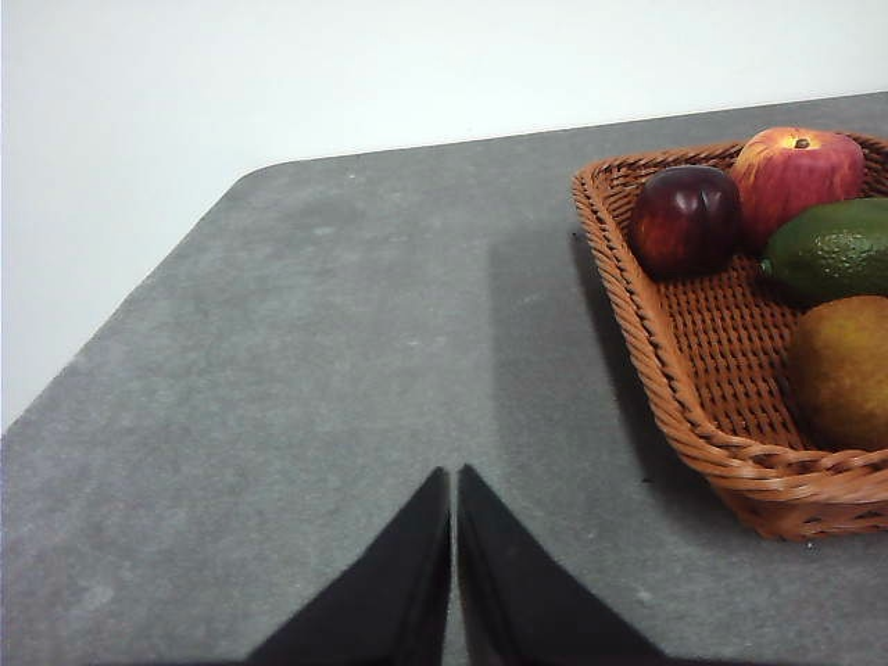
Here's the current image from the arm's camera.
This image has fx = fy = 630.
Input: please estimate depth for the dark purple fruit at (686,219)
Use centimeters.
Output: It's 34.6 cm away.
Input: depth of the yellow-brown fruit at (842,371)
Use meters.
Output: I'd estimate 0.236 m.
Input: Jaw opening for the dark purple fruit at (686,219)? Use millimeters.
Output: My estimate is 60 mm.
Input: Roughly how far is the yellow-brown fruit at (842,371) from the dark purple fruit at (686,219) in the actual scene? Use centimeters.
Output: My estimate is 13.5 cm.
